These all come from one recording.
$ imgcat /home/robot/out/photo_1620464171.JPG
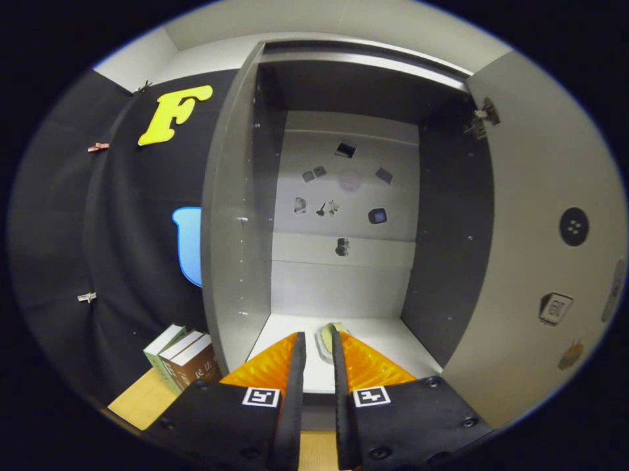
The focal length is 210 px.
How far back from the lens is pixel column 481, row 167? 24.2 centimetres.
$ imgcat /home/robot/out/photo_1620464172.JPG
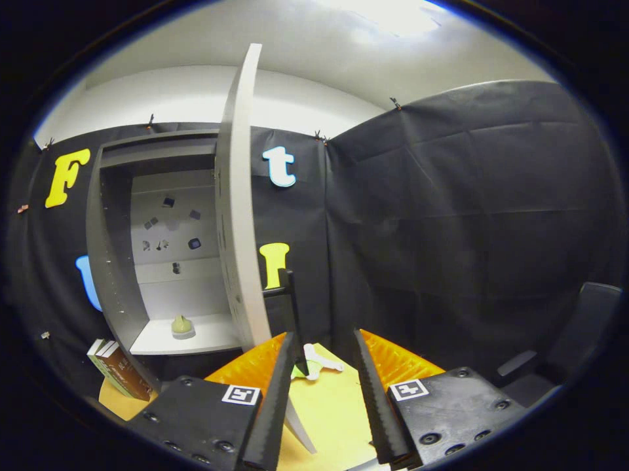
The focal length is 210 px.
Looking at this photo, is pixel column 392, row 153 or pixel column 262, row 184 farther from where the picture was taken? Pixel column 262, row 184.
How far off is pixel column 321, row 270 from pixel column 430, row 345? 81.3 centimetres.
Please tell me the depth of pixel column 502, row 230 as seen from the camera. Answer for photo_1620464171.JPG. 20.0 centimetres.
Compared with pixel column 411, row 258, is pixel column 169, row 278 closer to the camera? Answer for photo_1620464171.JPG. No.
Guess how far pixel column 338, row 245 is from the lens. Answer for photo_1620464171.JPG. 51.8 centimetres.
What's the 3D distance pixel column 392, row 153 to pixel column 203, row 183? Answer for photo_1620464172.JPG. 86.9 centimetres.
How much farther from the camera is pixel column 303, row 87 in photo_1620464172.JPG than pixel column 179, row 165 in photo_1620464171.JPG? 84.6 centimetres.
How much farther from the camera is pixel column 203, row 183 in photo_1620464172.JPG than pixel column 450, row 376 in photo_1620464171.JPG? 47.0 centimetres.
